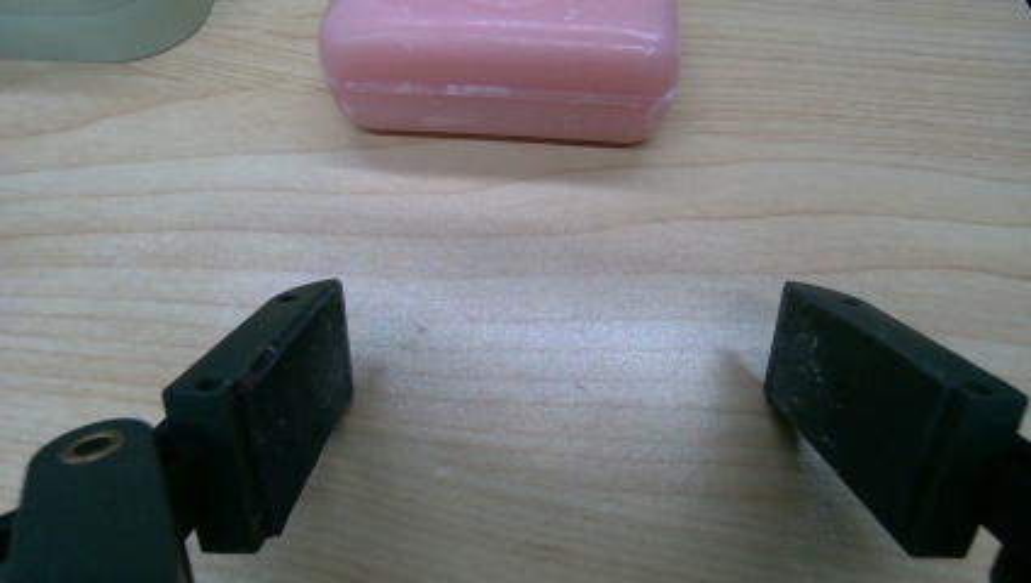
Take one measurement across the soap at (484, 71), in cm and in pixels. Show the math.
Actual size ≈ 7.4 cm
Endpoints: (324, 71), (677, 71)
Size in the image = 677 - 324 = 353 px
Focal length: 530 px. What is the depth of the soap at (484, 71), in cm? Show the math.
Distance = focal length · actual size / size in the image = 530 · 7.4 / 353 = 11.1 cm
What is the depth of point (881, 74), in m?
0.142
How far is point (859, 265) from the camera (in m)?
0.115
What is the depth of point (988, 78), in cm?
14.2
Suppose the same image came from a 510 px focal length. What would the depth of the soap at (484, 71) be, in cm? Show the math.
Distance = focal length · actual size / size in the image = 510 · 7.4 / 353 = 10.7 cm
